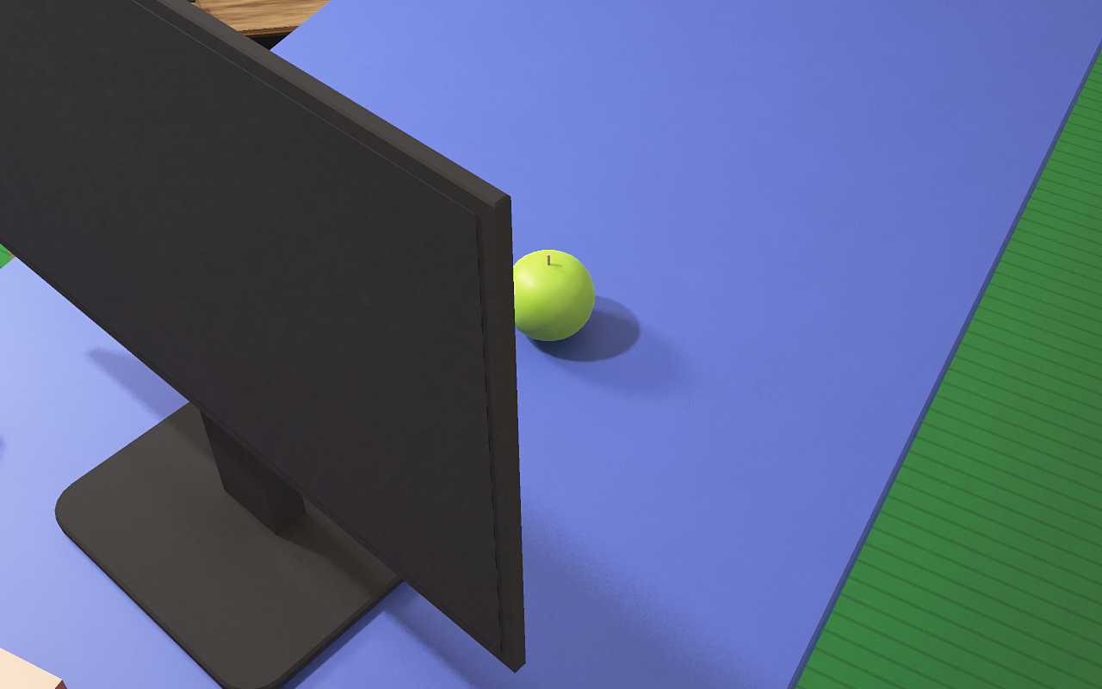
Is the spot at pixel [1087, 197] or is the monitor at [272, 330] the farther one from the camera? Reply in plain English.
The spot at pixel [1087, 197], by depth.
Estimate the distance that separates the spot at pixel [519, 80] and the monitor at [272, 330]. Round it. Reply in plain English.
About 63 cm.
depth from camera for the spot at pixel [603, 592]
Round it. Reply in plain English.
Approximately 83 cm.
Give me the depth of the spot at pixel [571, 264]. Round it. Reply in plain English.
Its depth is about 95 cm.
Guess how far the spot at pixel [519, 80] is from the lens. Round it. Reply in plain English.
Somewhere near 121 cm.
Checking: how far is the spot at pixel [276, 615] from my camera right now? Round it. Reply in plain English.
Depth: 81 cm.
